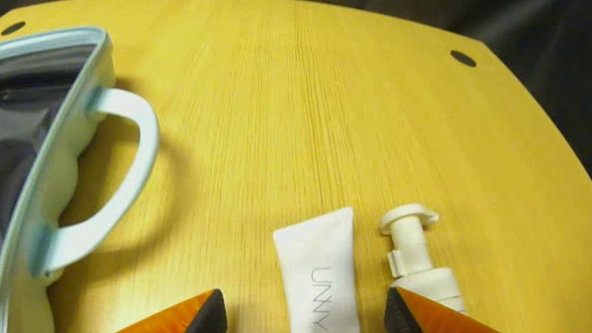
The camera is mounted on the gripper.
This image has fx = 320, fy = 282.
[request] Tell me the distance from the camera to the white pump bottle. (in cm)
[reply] 18.5 cm
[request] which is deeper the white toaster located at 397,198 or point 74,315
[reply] No white toaster visible
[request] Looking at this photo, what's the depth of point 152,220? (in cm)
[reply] 20.7 cm
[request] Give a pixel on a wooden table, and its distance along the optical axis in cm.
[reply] 310,100, 32.7 cm
